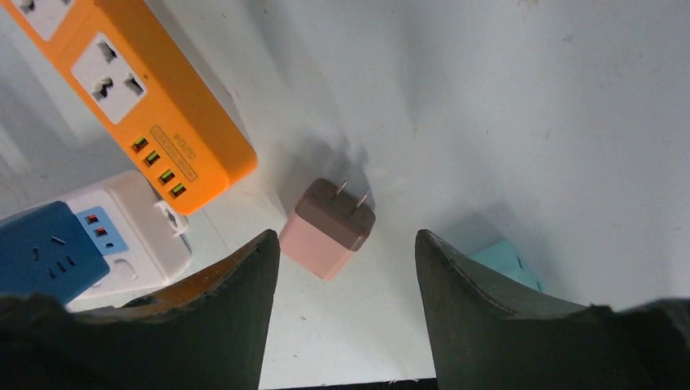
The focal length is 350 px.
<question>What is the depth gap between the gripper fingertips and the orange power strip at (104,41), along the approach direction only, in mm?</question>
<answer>86 mm</answer>
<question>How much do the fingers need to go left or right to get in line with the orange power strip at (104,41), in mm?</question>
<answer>left 119 mm</answer>
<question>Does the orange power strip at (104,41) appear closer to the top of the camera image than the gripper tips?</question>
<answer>yes</answer>
